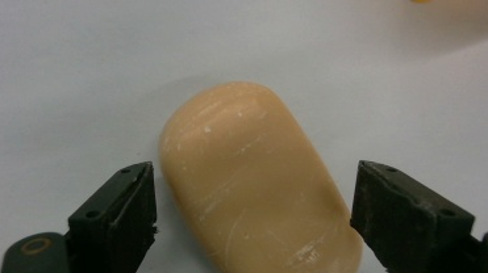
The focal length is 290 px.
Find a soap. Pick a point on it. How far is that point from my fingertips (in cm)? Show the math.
Where the fingertips would meet: pixel (257, 176), depth ≈ 11.4 cm
Soap: pixel (261, 204), depth ≈ 9.2 cm
Ahead = object depth - fingertip depth = 9.2 - 11.4 = -2.2 cm
Right of the fingertips ≈ 0.0 cm
Down from the fingertips ≈ 0.8 cm
Straight-line distance = √(ahead² + right² + down²) = √((-2.2)² + 0.0² + 0.8²) = 2.3 cm
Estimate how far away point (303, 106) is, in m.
0.13
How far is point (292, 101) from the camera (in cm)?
13.3
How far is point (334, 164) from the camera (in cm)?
13.6
